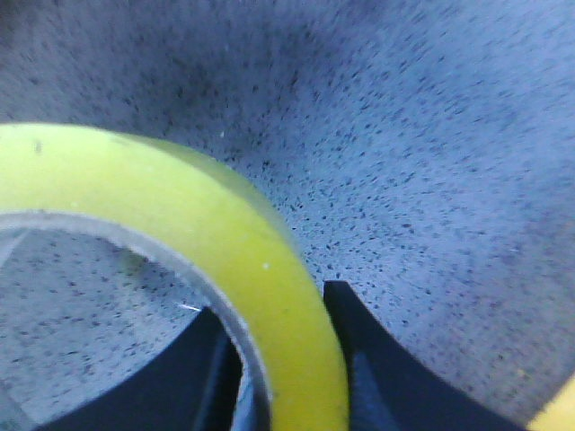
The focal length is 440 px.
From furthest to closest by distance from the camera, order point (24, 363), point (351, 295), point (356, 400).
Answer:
point (24, 363) → point (351, 295) → point (356, 400)

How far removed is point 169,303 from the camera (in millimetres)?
211

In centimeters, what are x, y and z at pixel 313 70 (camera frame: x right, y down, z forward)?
(1.4, -6.7, 21.9)

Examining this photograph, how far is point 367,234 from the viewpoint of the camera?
0.690ft

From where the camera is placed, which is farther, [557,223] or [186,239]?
[557,223]

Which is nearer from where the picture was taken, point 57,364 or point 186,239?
point 186,239

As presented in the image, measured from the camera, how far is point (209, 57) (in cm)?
21.8

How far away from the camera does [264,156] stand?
8.42 inches

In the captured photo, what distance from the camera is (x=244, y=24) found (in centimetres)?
22.0

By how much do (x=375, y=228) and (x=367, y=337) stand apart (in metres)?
0.13

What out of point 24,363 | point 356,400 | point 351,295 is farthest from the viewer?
point 24,363

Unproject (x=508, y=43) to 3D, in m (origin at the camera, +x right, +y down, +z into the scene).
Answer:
(0.111, -0.080, 0.221)

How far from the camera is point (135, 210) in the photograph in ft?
0.23

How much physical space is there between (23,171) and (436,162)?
185 mm

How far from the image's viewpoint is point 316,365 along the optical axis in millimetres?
73

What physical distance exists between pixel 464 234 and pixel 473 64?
3.33 inches

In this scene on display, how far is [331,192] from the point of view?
0.21 m

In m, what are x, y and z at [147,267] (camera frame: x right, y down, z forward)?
(-0.065, 0.029, 0.211)

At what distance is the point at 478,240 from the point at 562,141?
0.06 metres

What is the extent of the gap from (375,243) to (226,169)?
0.407 ft

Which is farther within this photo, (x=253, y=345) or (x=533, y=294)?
(x=533, y=294)

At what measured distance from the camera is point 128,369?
20.7cm

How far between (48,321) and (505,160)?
0.747 feet
